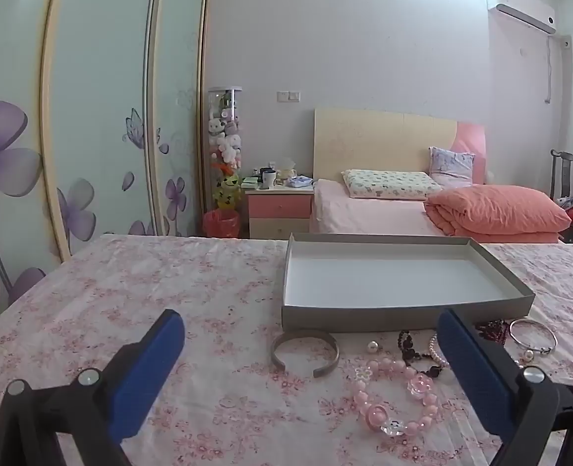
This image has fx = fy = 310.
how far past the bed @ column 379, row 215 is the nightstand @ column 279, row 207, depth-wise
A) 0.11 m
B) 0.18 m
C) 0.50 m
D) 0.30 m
C
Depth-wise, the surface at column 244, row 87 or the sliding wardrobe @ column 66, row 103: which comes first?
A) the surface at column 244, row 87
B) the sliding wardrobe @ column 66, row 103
B
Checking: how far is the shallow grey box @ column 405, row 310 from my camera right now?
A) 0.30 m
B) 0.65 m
A
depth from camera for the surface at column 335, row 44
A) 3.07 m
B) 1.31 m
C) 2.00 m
C
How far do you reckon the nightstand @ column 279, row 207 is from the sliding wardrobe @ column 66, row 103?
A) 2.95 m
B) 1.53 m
B
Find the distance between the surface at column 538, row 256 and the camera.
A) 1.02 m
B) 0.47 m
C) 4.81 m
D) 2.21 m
B
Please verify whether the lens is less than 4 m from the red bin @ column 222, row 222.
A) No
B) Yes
B
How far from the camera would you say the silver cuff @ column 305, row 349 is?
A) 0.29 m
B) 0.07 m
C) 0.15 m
A
